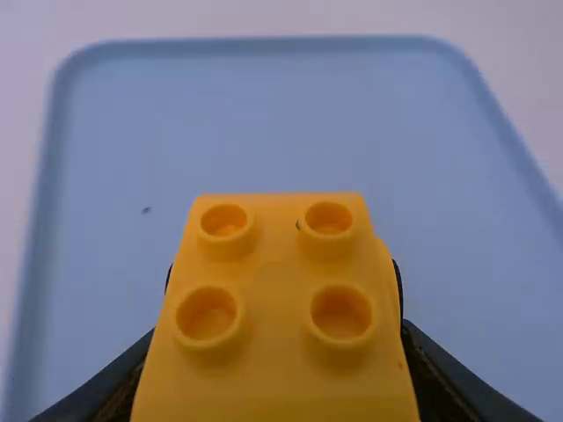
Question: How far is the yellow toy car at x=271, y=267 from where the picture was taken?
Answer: 7.2 centimetres

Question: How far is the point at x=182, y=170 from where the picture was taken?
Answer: 18.9 centimetres

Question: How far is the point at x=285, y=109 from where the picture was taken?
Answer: 21.7 centimetres

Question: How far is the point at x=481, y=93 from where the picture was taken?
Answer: 24.4 centimetres

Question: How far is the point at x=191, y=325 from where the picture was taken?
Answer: 6.6 centimetres

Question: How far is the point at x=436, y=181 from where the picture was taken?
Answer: 20.5 centimetres

